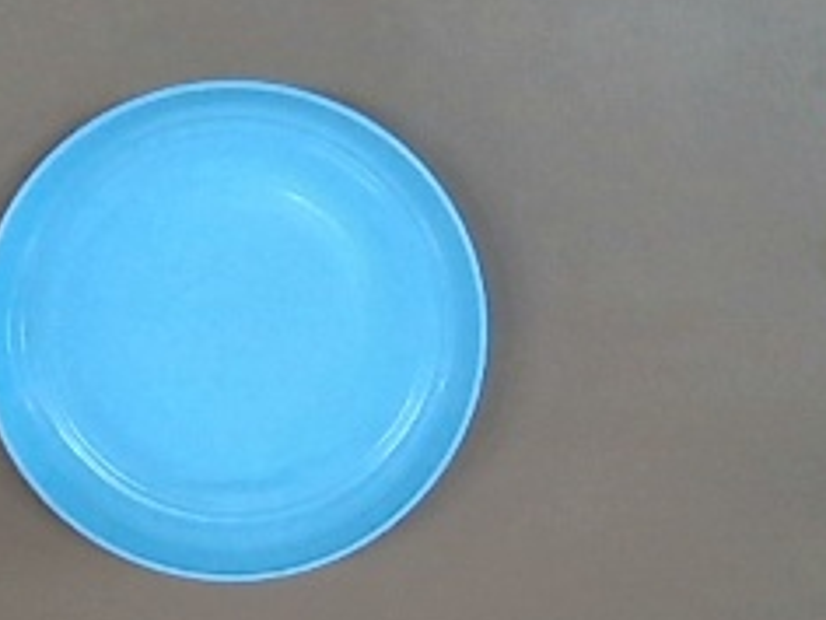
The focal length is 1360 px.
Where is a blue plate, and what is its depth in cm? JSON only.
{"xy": [229, 299], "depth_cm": 54.3}
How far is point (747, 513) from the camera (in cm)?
57.1
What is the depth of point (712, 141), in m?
0.54
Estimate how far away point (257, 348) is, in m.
0.55
